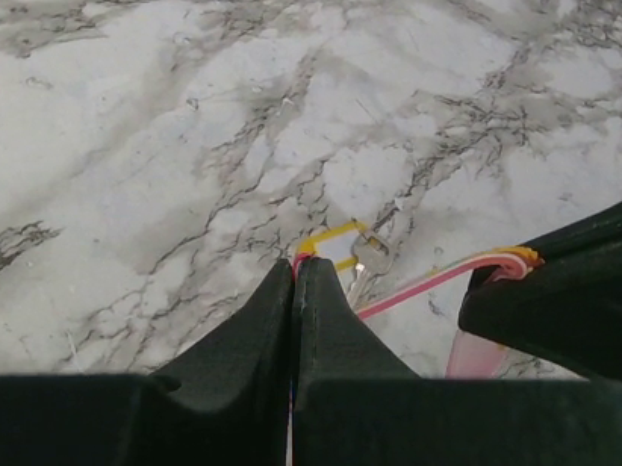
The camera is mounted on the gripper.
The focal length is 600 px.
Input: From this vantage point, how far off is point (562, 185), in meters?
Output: Around 0.413 m
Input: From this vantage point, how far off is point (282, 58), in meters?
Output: Around 0.368 m
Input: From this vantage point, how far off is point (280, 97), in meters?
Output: Around 0.355 m
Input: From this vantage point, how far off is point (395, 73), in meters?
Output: Around 0.398 m
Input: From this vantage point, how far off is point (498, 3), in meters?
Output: Around 0.472 m
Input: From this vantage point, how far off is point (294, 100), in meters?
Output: Around 0.358 m
